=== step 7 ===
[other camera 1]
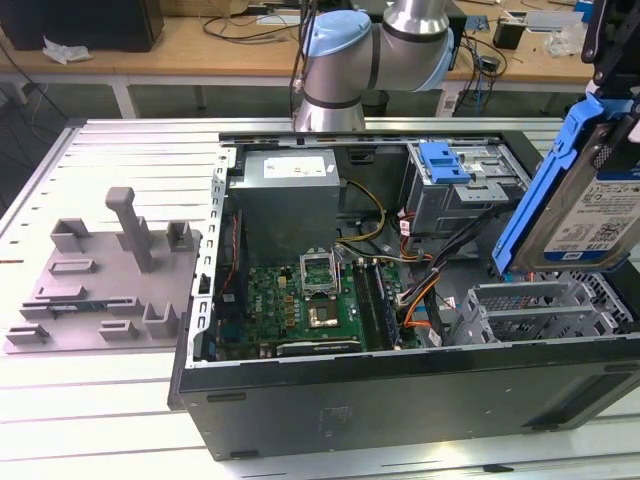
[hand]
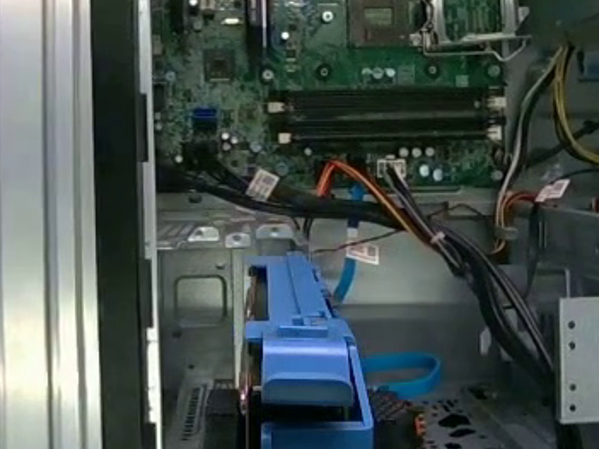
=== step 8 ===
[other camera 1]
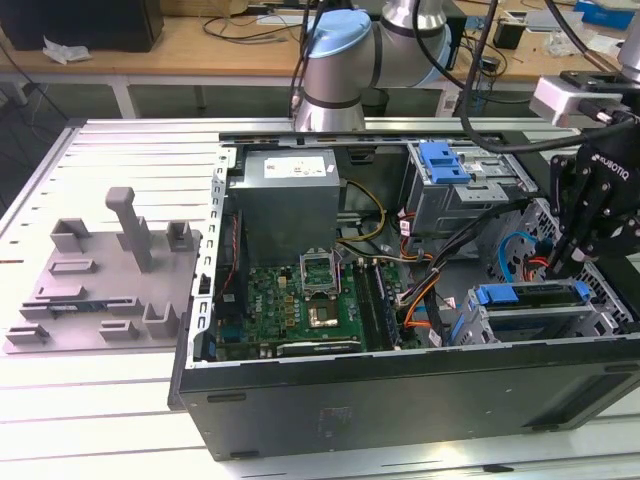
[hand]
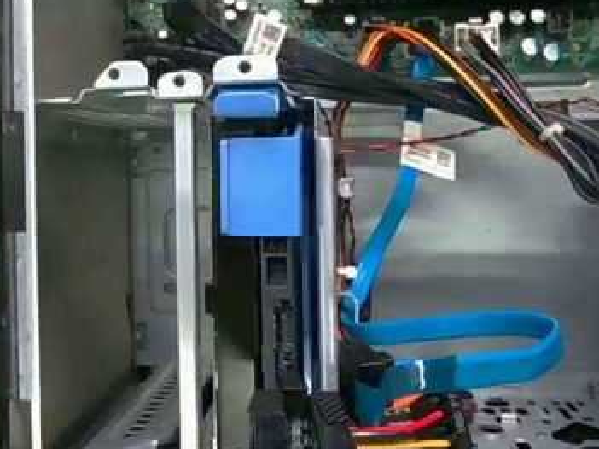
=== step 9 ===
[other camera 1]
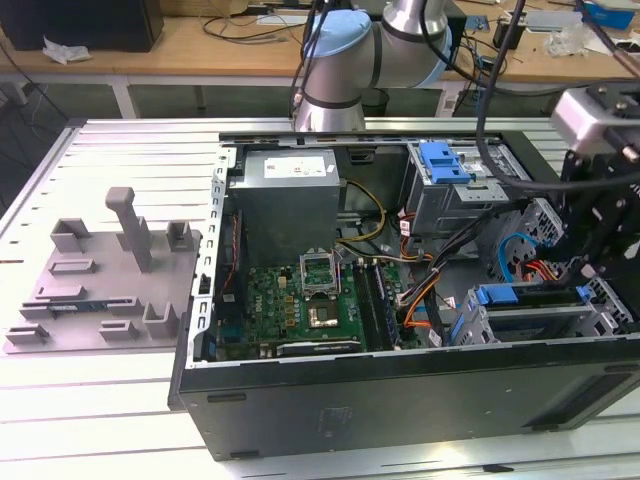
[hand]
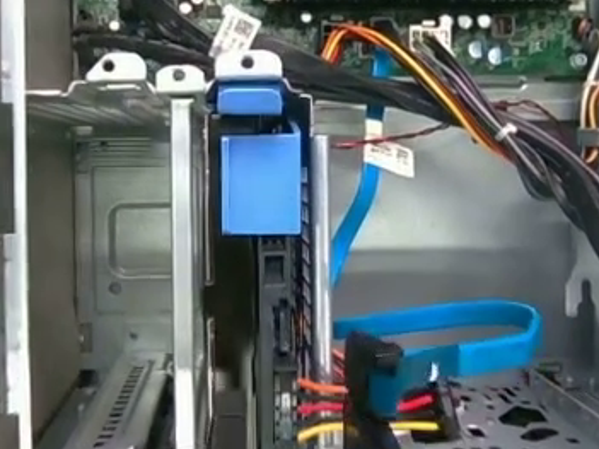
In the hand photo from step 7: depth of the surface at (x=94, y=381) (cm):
48
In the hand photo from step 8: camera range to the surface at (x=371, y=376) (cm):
15
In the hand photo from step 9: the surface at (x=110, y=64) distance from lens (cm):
17
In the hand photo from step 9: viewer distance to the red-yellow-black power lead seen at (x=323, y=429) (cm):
19
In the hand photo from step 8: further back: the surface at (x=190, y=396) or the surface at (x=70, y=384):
surface at (x=70, y=384)
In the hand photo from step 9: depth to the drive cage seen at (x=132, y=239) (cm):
33
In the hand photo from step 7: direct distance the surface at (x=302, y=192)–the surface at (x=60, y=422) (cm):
25
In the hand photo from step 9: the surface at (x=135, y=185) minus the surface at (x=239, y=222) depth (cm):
15
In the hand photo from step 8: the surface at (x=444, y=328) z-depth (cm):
22
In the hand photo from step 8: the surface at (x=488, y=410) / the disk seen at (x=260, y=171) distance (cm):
20
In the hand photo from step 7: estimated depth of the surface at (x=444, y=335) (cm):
51
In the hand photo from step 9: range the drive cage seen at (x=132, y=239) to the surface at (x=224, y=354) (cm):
15
